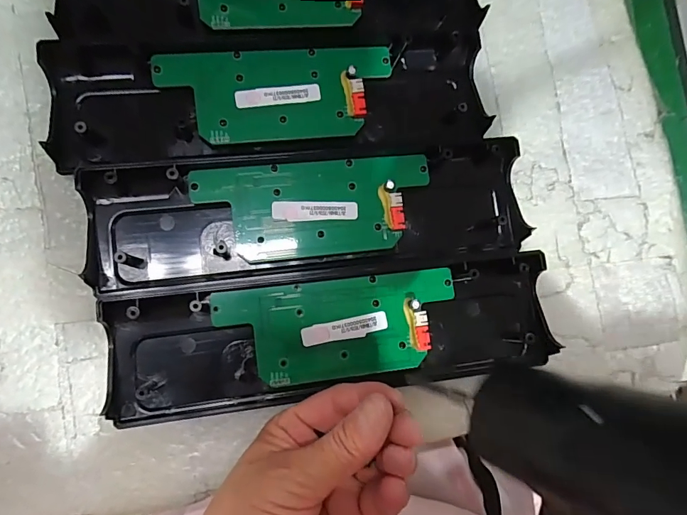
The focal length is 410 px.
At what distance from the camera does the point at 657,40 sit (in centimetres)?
31.7

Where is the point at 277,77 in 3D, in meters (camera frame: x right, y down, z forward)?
(-0.039, -0.105, 0.239)

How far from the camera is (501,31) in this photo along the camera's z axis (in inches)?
11.07

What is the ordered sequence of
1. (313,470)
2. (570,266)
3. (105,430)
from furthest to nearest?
(570,266) > (105,430) > (313,470)

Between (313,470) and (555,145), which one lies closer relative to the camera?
(313,470)

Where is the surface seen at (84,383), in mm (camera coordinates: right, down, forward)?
(-140, 68, 211)

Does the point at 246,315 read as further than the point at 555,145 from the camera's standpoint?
No

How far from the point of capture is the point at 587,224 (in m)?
0.280

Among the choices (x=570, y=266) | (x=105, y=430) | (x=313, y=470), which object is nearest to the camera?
(x=313, y=470)

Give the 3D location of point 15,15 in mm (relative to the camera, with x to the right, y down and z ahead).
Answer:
(-188, -139, 223)

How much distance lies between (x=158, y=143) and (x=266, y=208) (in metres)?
0.072

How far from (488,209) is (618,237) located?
92 mm

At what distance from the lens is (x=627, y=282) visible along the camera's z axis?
0.925 ft

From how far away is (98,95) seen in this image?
0.727 ft

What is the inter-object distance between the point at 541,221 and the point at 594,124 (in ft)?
0.255

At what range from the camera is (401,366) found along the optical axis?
234 mm

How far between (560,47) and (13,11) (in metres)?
0.340

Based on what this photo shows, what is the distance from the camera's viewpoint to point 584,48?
0.292 m

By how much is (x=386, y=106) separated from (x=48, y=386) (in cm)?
24.9

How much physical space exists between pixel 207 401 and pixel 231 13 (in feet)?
0.727

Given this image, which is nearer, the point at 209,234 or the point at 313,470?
the point at 313,470

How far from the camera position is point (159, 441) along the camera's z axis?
21.3 cm

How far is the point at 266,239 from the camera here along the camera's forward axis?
0.747ft
